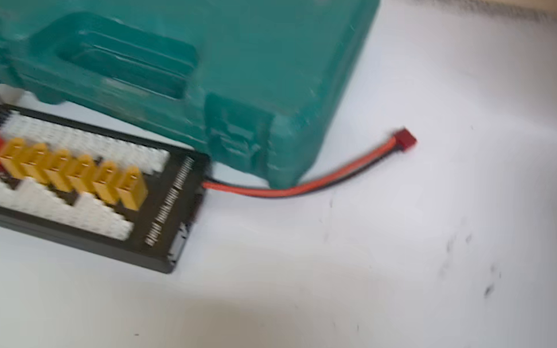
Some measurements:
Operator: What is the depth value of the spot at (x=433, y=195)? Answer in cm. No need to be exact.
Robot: About 24 centimeters
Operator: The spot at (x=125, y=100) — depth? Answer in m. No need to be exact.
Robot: About 0.22 meters
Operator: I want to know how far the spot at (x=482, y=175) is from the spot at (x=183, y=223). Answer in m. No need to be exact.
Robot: About 0.19 meters
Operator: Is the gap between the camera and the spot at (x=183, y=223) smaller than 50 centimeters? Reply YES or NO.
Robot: YES
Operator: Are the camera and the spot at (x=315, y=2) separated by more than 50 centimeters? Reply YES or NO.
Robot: NO
